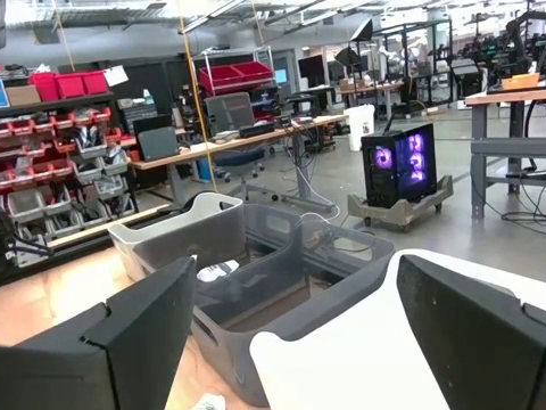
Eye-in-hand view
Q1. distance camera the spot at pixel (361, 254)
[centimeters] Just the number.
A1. 43.4

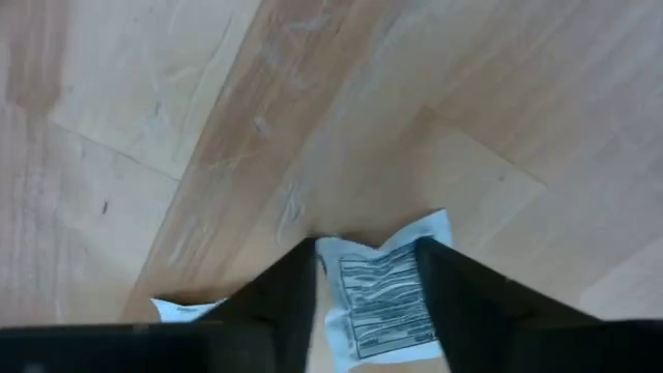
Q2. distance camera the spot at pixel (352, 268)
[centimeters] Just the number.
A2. 10.1

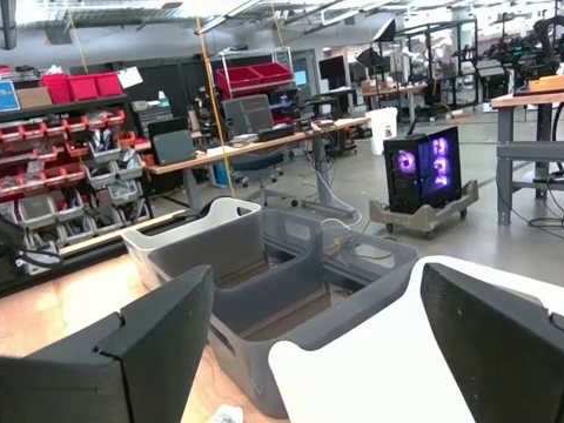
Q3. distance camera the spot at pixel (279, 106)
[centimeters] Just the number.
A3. 330.0

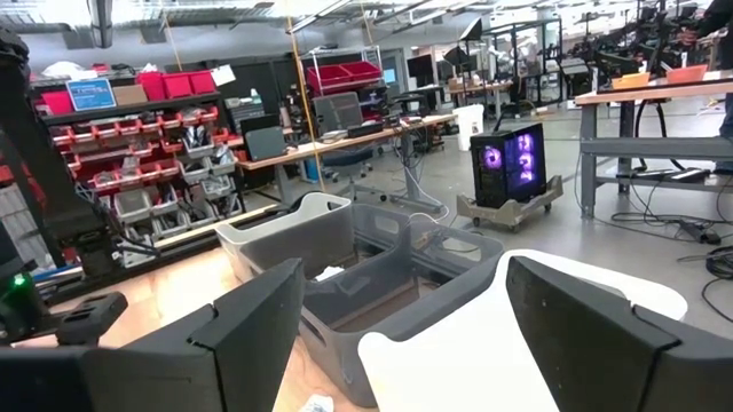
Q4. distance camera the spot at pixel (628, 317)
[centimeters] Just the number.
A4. 6.7

